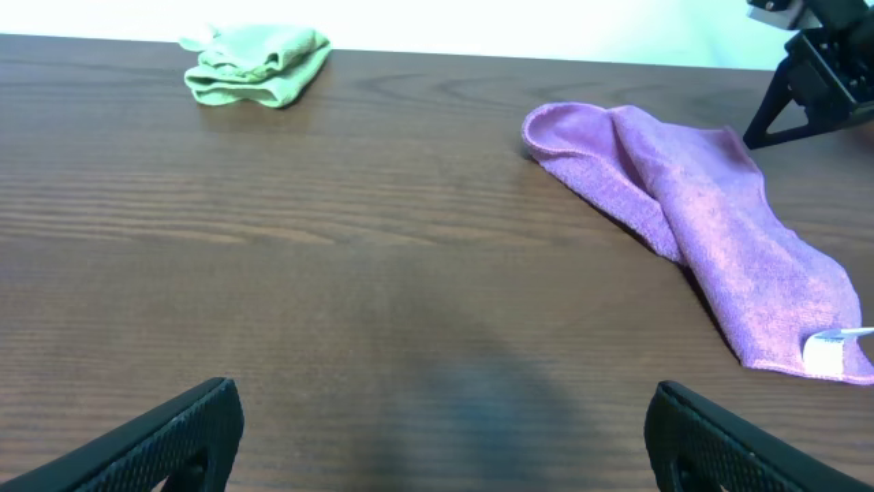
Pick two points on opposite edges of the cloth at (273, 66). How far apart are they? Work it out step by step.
Real size ≈ 12.3 cm
Opposite edges: (195, 66), (320, 66)
Size in the image = 320 - 195 = 125 px
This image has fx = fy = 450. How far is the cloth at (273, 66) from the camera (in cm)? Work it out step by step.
Distance = focal length × real size / size in the image = 450 × 12.3 / 125 = 44.3 cm
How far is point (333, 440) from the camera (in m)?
0.221
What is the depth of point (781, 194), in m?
0.399
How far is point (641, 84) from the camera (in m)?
0.547
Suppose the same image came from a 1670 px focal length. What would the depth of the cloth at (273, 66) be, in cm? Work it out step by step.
Distance = focal length × real size / size in the image = 1670 × 12.3 / 125 = 164.3 cm
